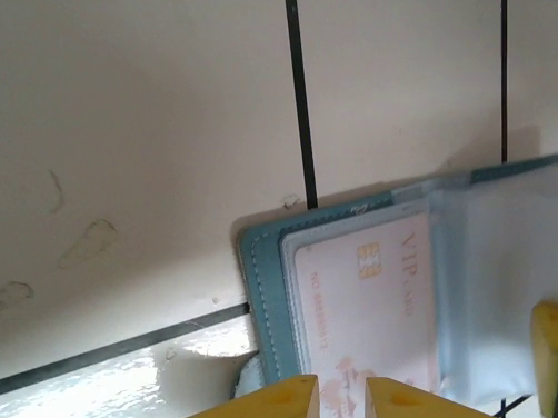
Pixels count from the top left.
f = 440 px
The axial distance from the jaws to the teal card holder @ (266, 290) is 4.4 cm.
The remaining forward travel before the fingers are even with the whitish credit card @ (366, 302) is 6.0 cm.
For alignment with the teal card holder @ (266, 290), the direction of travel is left.
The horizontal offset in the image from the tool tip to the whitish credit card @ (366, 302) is 0.9 cm right.
